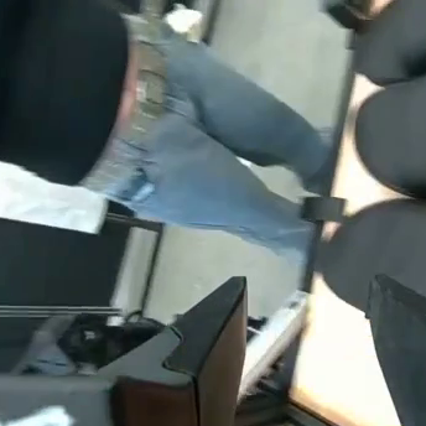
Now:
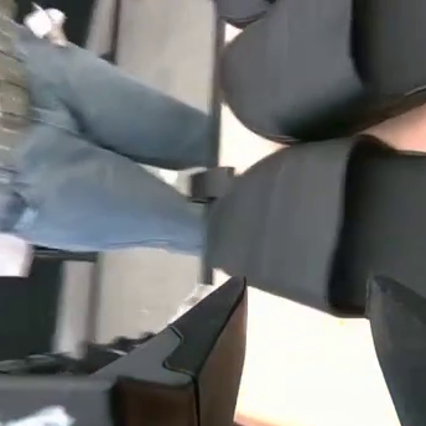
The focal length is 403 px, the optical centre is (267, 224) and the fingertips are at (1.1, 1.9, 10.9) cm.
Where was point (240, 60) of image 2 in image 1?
[375, 114]
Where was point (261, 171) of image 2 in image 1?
[379, 215]
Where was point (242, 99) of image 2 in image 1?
[370, 148]
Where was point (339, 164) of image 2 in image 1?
out of view
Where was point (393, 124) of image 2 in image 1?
out of view
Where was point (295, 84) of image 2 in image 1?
out of view
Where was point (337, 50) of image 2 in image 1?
out of view
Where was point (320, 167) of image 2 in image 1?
out of view
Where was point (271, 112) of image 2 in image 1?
[398, 167]
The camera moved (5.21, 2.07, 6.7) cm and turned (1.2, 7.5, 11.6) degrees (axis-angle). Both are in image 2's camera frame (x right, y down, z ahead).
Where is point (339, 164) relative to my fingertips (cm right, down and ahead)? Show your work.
Same point in image 1: out of view, so can't triangulate
Estimated depth: about 22.6 cm
Right of the camera = (x - centre x) * depth / focal length = (339 - 267) * 22.6 / 403 = 4.0 cm
Down from the camera = (y - centre y) * depth / focal length = (164 - 224) * 22.6 / 403 = -3.4 cm
From the fingertips = (right, down, depth) - fingertips = (4.0, -3.4, 22.6) - (1.1, 1.9, 10.9) = (2.9, -5.3, 11.7) cm
Between the fingers? no
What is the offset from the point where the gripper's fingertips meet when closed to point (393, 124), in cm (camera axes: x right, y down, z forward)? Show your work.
Same point in image 1: out of view, so can't triangulate
Estimated depth: about 27.1 cm
Right of the camera = (x - centre x) * depth / focal length = (393 - 267) * 27.1 / 403 = 8.5 cm
Down from the camera = (y - centre y) * depth / focal length = (124 - 224) * 27.1 / 403 = -6.7 cm
From the fingertips = (right, down, depth) - fingertips = (8.5, -6.7, 27.1) - (1.1, 1.9, 10.9) = (7.4, -8.6, 16.2) cm
Between the fingers? no
